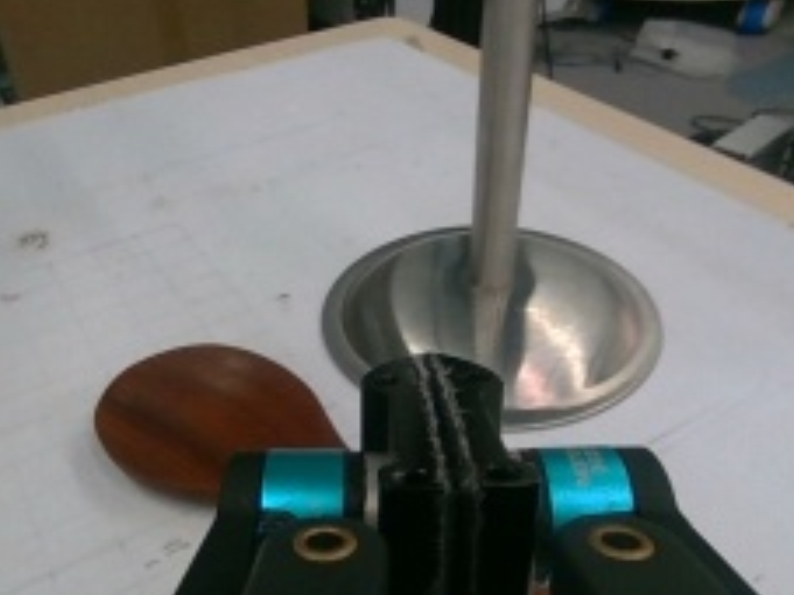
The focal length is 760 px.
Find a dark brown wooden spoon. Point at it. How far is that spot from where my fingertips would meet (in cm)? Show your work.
Where the fingertips would meet: at (406, 438), depth ≈ 11.2 cm
Dark brown wooden spoon: at (204, 404), depth ≈ 29.4 cm
Ahead = object depth − fingertip depth = 29.4 − 11.2 = 18.2 cm
Right of the fingertips ≈ -6.3 cm
Down from the fingertips ≈ -0.3 cm
Distance = √(ahead² + right² + down²) = √(18.2² + (-6.3)² + (-0.3)²) = 19.3 cm
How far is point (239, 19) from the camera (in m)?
1.875
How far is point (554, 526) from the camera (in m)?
0.077
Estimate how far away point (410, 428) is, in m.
0.085
